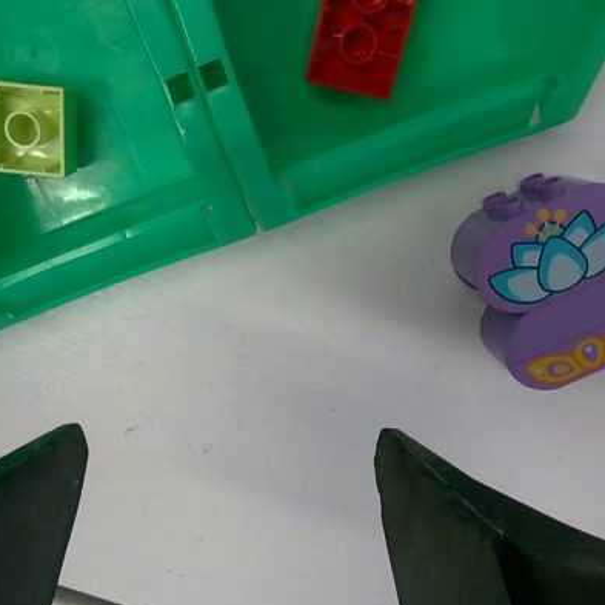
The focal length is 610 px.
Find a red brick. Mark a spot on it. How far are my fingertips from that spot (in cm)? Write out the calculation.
Where the fingertips would meet: at (227, 441), depth: about 14.9 cm
Red brick: at (364, 43), depth: about 21.1 cm
Ahead = object depth - fingertip depth = 21.1 - 14.9 = 6.2 cm
Right of the fingertips: about 4.6 cm
Down from the fingertips: about -13.2 cm
Distance = sqrt(ahead^2 + right^2 + down^2) = sqrt(6.2^2 + 4.6^2 + (-13.2)^2) = 15.3 cm
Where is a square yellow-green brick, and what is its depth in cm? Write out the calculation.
Position in the image: (23, 128)
Opposite edges: (22, 83), (22, 174)
Apparent size = 174 - 83 = 91 px
Physical size: about 3.2 cm
Depth = focal length * physical size / apparent size = 610 * 3.2 / 91 = 21.5 cm
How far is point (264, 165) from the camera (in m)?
0.190
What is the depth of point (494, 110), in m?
0.204
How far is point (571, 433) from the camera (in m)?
0.296
